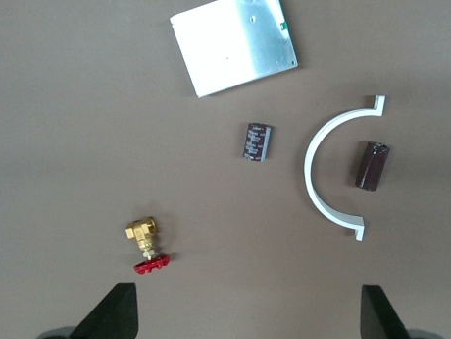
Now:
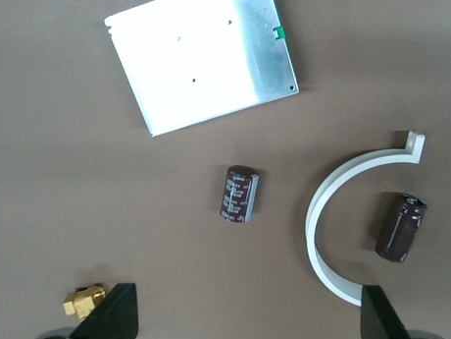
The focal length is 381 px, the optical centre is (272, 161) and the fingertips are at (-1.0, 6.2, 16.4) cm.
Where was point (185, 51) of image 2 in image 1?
[222, 39]
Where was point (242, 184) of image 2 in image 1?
[259, 132]
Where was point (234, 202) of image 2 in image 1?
[253, 145]
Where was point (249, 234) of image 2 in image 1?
[263, 173]
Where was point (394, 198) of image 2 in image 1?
[367, 145]
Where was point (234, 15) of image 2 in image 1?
[255, 15]
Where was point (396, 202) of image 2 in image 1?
[368, 148]
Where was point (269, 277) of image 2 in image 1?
[278, 208]
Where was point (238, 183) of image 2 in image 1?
[256, 131]
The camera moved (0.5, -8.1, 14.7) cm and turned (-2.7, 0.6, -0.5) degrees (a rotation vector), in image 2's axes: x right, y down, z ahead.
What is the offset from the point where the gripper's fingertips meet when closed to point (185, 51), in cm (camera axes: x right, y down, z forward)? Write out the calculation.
Match in image 1: (222, 39)
Lens distortion: small
Without the rotation = (222, 39) rotated by (2.7, -0.6, 0.5) degrees = (218, 18)
Disparity in x = 218 - 185 = 33 px
Pixels from centre = 218 - 272 = -54 px
Depth = (focal length * move right - pixels from centre * move ahead) / disparity = (381 * 0.5 - (-54) * 14.7) / 33 = (190.5 - (-793.8)) / 33 = 984.3 / 33 = 29.8 cm
Right of the camera = (x - centre x) * depth / focal length = (185 - 272) * 29.8 / 381 = -6.8 cm
Down from the camera = (y - centre y) * depth / focal length = (51 - 161) * 29.8 / 381 = -8.6 cm
Offset = (right, down, depth) - fingertips = (-6.8, -8.6, 29.8) - (-1.0, 6.2, 16.4) = (-5.8, -14.8, 13.4) cm
Would closing now pinch that exact spot? no
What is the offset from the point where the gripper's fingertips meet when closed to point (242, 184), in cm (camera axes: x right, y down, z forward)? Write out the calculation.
Match in image 1: (259, 132)
Lens distortion: small
Without the rotation = (259, 132) rotated by (2.7, -0.6, 0.5) degrees = (255, 114)
Disparity in y = 114 - 184 = -70 px
Pixels from centre = 114 - 161 = -47 px
Depth = (focal length * move down - pixels from centre * move ahead) / disparity = (381 * (-8.1) - (-47) * 14.7) / (-70) = (-3086.1 - (-690.9)) / (-70) = -2395.2 / (-70) = 34.2 cm
Right of the camera = (x - centre x) * depth / focal length = (242 - 272) * 34.2 / 381 = -2.7 cm
Down from the camera = (y - centre y) * depth / focal length = (184 - 161) * 34.2 / 381 = 2.1 cm
Offset = (right, down, depth) - fingertips = (-2.7, 2.1, 34.2) - (-1.0, 6.2, 16.4) = (-1.7, -4.1, 17.8) cm
Would closing now pinch that exact spot? no
